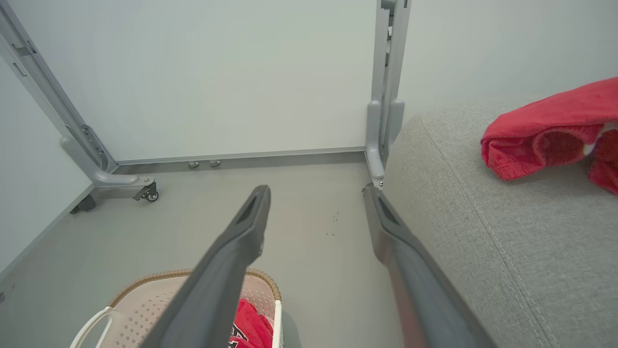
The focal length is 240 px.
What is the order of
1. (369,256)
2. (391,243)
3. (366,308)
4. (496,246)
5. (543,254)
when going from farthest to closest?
(369,256) > (366,308) > (496,246) > (543,254) > (391,243)

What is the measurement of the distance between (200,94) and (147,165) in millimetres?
484

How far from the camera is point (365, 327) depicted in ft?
1.469

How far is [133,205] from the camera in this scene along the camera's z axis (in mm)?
795

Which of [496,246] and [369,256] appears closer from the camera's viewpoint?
[496,246]

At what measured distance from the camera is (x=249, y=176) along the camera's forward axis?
85.1cm

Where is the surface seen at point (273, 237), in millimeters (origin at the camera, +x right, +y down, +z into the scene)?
(-94, 170, 636)

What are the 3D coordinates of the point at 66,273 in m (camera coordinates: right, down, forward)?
(-0.655, 0.270, 0.610)

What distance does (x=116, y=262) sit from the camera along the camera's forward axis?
0.626 m

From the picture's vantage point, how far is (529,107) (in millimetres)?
236

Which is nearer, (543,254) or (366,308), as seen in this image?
(543,254)

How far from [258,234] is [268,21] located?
0.639 meters

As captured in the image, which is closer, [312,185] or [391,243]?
[391,243]

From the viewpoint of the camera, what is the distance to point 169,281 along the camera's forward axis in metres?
0.417

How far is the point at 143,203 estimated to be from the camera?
0.796 m

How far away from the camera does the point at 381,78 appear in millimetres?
655

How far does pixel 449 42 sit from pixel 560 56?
0.305 m

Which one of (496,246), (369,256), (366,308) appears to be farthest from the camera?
(369,256)

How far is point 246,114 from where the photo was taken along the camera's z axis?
2.416ft

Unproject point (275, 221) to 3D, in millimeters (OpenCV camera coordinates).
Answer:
(-93, 136, 675)

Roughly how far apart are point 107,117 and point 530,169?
1.043 metres

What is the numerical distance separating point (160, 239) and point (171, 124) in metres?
0.364

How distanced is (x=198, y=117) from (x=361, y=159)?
56.9 cm
